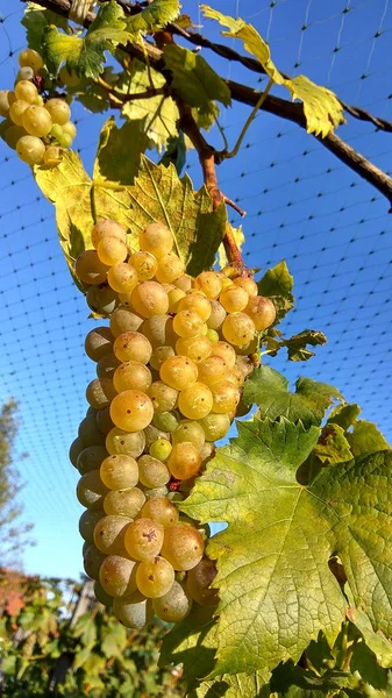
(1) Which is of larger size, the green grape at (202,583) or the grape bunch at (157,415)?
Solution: The grape bunch
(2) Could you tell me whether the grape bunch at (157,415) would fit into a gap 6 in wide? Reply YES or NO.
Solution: YES
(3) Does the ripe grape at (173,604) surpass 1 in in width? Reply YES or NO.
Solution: NO
